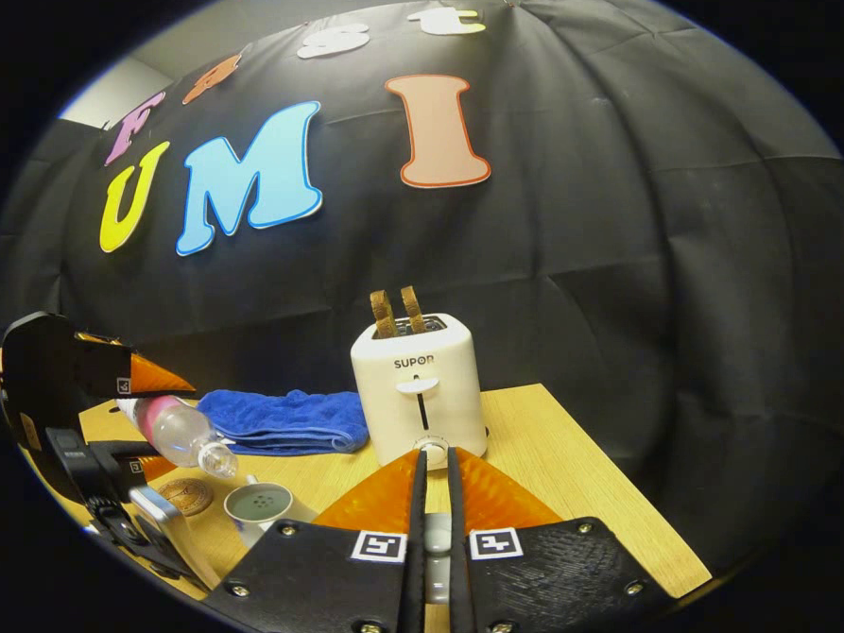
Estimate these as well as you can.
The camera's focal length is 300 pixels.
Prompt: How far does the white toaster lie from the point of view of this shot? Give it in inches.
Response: 10.2 in from the camera.

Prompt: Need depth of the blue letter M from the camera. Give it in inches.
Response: I'd estimate 17.2 in.

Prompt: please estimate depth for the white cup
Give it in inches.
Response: The camera is 6.3 in from the white cup.

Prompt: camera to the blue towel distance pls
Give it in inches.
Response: Close to 14.6 in.

